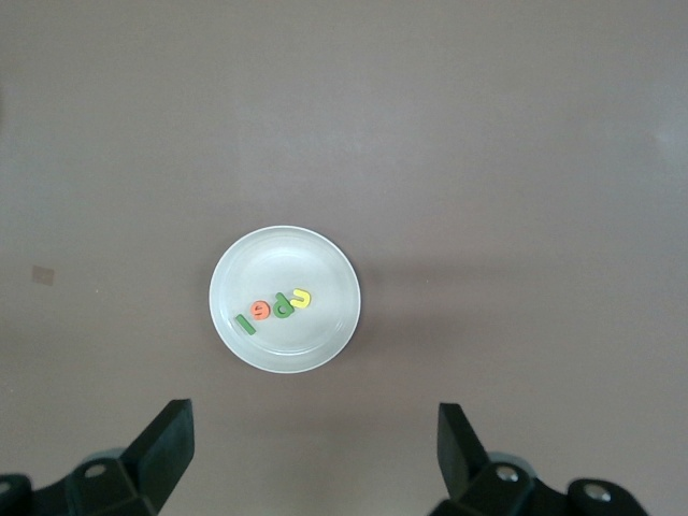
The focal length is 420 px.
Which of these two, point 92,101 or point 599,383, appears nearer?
point 92,101

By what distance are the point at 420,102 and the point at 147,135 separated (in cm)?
35.6

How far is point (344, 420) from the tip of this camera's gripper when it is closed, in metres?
0.458

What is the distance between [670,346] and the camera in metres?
0.568

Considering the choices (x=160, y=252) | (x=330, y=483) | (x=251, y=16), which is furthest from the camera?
(x=330, y=483)

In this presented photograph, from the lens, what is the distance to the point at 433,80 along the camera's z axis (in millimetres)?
524

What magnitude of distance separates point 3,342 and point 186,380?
0.263m

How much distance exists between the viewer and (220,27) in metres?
0.518

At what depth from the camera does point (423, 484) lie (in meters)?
0.600

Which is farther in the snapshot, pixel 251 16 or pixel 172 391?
pixel 172 391

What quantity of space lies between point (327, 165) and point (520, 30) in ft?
0.961

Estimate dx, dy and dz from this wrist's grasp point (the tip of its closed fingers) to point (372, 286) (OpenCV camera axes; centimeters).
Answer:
(4.5, -2.4, 39.9)

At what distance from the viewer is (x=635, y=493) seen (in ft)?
1.949

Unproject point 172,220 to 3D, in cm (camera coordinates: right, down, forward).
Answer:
(-23.3, -5.2, 55.5)

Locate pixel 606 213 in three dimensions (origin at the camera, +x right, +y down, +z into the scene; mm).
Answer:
(343, -61, 544)

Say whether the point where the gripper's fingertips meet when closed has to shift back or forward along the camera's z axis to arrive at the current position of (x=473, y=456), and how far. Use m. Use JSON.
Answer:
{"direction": "back", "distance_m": 0.050}

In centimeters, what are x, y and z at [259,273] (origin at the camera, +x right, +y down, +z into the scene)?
(-11.7, 1.9, 55.8)

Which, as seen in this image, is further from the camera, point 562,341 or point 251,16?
point 562,341

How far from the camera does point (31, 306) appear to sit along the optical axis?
0.575 metres

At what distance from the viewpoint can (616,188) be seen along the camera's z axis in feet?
1.770

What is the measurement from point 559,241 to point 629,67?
0.760ft

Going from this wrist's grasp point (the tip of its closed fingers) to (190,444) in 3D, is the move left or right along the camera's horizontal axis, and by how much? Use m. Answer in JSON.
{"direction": "left", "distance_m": 0.046}

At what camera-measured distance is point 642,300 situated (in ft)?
1.836

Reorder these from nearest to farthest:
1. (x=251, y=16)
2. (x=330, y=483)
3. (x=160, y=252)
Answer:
(x=251, y=16) < (x=160, y=252) < (x=330, y=483)

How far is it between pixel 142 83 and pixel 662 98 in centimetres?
66.3

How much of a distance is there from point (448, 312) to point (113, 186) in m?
0.480

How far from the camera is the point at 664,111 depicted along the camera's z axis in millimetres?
525
